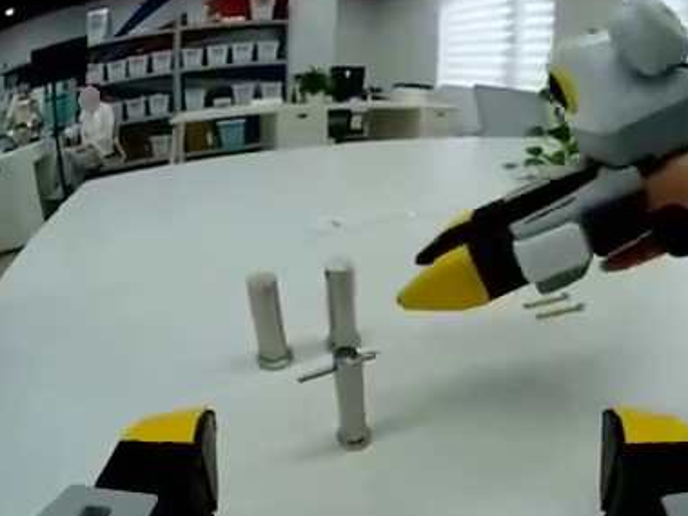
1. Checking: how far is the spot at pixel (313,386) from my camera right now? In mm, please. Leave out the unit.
237
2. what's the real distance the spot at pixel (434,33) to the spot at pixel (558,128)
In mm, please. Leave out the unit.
4030
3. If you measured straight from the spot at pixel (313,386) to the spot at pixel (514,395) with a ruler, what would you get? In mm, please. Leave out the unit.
129
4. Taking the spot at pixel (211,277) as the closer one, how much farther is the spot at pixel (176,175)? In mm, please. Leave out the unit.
430
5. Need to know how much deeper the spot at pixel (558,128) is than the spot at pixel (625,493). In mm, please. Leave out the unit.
618
